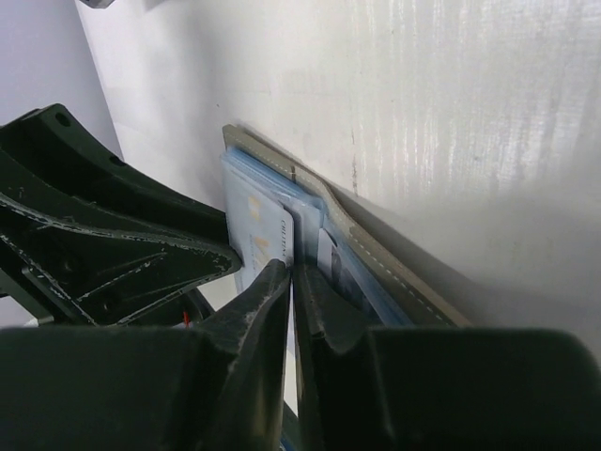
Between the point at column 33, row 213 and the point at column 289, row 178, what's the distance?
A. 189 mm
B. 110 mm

B.

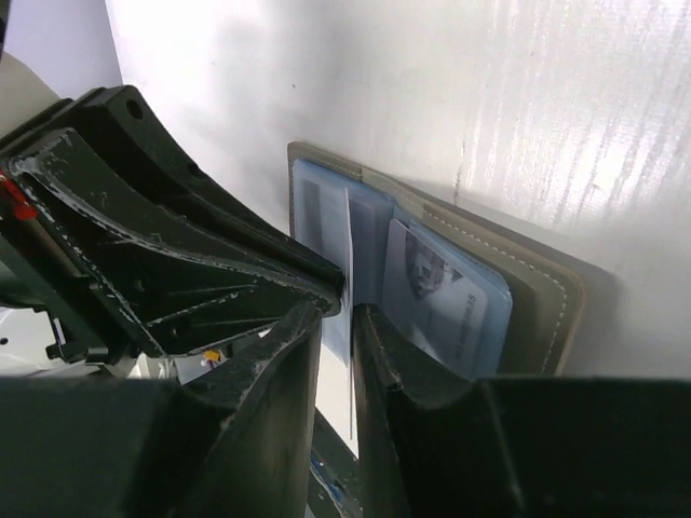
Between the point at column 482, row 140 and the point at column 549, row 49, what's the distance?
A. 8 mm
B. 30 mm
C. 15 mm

B.

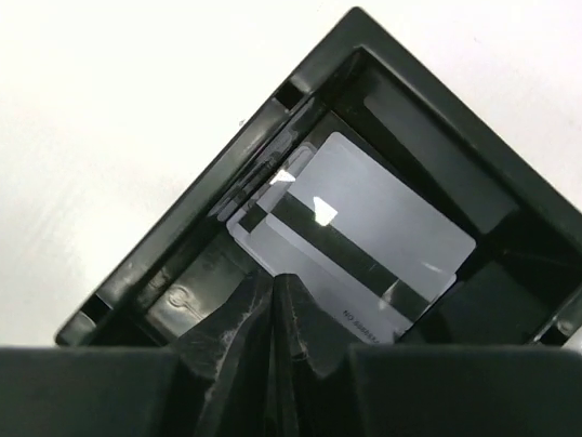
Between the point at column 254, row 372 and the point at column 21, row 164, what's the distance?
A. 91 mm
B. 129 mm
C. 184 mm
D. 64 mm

C.

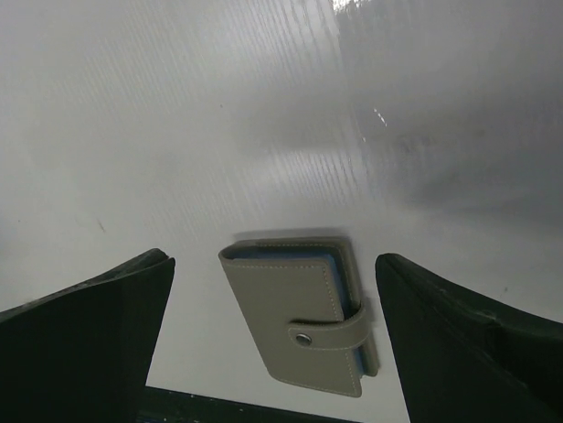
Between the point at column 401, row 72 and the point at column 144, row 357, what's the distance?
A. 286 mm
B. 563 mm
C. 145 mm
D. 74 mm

C.

